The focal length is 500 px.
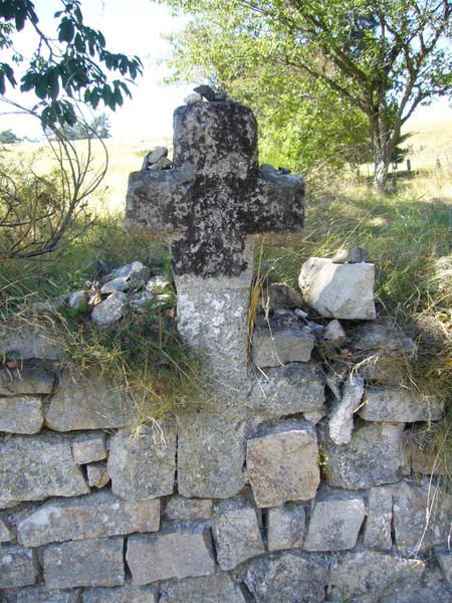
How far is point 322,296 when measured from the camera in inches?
95.9

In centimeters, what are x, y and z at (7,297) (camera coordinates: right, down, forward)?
(-100, -2, 229)

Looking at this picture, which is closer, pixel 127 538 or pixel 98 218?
pixel 127 538

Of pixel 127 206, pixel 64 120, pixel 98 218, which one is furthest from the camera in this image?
pixel 98 218

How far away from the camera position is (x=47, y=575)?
2311 millimetres

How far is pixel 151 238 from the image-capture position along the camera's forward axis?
7.25 feet

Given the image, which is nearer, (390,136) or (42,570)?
(42,570)

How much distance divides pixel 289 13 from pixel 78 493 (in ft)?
24.2

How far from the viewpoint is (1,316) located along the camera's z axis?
2211 millimetres

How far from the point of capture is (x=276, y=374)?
229cm

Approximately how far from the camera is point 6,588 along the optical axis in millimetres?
2334

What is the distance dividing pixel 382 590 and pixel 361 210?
311 centimetres

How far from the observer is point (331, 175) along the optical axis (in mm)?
7188

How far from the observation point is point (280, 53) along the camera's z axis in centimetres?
791

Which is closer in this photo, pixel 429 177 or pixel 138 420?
pixel 138 420

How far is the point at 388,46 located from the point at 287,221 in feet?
22.8

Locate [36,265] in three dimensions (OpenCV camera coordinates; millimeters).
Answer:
(-1005, -189, 2664)

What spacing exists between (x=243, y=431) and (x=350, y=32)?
7.02 meters

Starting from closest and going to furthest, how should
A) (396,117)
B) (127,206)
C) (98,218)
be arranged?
(127,206)
(98,218)
(396,117)

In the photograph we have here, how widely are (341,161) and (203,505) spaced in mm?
7003

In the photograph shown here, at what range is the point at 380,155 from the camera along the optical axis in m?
8.25

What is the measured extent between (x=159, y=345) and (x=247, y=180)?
2.65ft

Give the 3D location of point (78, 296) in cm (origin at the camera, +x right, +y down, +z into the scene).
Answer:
(-69, -2, 236)
